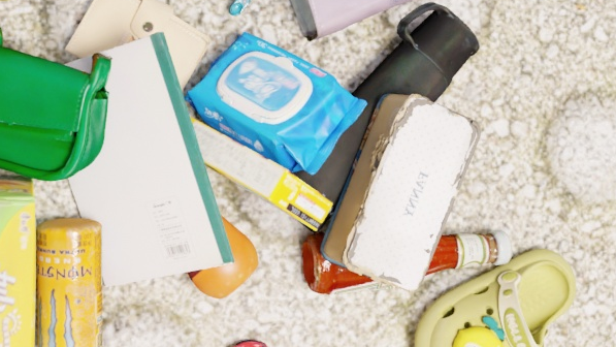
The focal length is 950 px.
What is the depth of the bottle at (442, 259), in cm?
92.4
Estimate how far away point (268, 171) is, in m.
0.822
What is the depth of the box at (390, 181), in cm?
85.5
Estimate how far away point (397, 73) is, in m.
0.871
